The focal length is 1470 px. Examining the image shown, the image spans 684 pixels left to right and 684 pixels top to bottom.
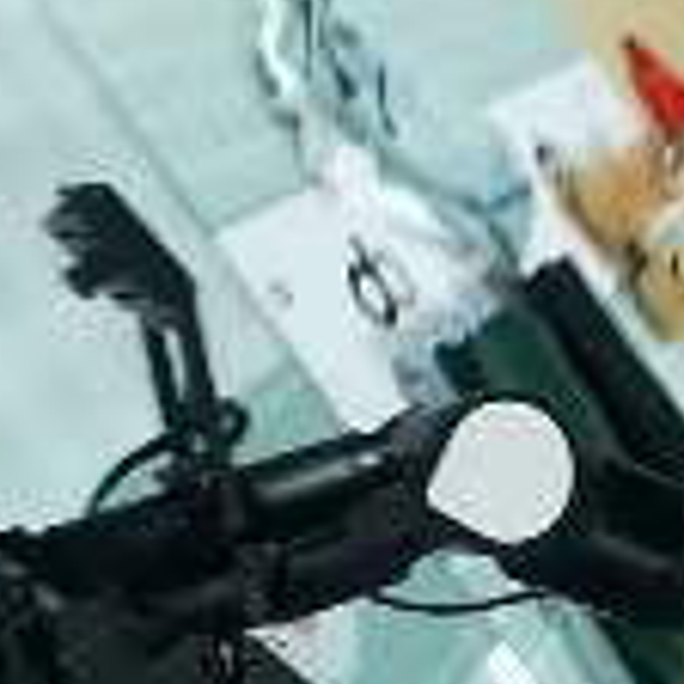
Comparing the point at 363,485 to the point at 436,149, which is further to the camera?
the point at 436,149

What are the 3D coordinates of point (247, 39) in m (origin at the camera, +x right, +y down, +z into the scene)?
(-0.081, -0.257, 1.271)

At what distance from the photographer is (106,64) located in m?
1.079

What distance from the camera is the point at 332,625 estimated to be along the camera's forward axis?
913 mm

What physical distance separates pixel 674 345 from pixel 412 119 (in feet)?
1.521

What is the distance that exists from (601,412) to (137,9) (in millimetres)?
551

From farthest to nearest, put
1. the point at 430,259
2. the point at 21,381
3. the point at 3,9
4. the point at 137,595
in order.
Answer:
the point at 430,259, the point at 3,9, the point at 21,381, the point at 137,595

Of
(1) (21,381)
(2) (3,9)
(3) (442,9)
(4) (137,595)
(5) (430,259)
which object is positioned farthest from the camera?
(3) (442,9)

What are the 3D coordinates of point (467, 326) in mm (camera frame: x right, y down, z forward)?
(108, -13, 1284)

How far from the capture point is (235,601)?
53.0 centimetres

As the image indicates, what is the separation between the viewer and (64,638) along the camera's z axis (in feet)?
1.659

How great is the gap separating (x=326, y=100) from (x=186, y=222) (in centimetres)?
30.2

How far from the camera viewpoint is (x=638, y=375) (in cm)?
137.8

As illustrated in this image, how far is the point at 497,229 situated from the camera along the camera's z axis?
1444mm

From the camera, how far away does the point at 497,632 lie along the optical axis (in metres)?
1.052

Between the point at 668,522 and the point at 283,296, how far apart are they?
0.519 meters

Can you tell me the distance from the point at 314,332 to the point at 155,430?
22.5 cm

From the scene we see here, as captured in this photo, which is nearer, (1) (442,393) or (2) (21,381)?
(2) (21,381)

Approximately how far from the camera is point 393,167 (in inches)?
52.71

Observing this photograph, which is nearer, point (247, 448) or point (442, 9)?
point (247, 448)

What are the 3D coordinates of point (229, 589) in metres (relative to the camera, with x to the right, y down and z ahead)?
(-0.041, 0.090, 0.529)

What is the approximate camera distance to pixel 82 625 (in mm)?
510

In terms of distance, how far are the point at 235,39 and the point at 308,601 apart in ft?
2.602
